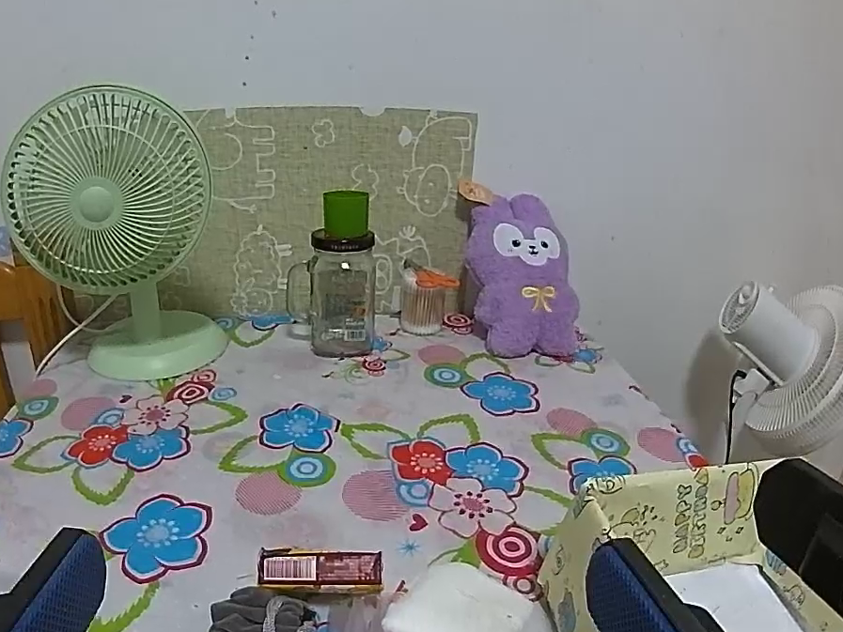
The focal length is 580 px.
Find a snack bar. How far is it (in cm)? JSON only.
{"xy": [322, 568], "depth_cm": 32.2}
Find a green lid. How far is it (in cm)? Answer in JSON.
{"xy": [346, 214], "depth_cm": 62.1}
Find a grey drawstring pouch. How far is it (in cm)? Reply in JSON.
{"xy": [257, 626], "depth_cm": 29.5}
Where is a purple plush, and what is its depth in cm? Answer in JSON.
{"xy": [527, 279], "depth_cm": 67.2}
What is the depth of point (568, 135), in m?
0.715
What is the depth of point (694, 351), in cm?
88.0
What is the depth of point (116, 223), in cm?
50.8
